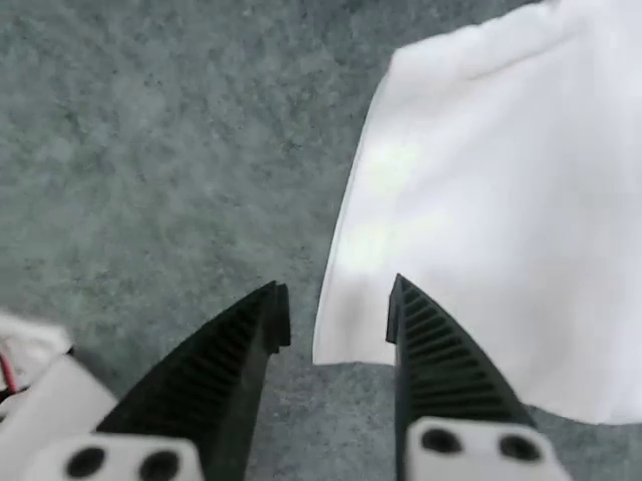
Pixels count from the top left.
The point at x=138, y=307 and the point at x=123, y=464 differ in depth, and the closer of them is the point at x=123, y=464.
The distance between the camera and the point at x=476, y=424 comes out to 7.9 centimetres.
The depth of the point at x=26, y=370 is 16.5 centimetres.
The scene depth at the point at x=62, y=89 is 13.2 centimetres.
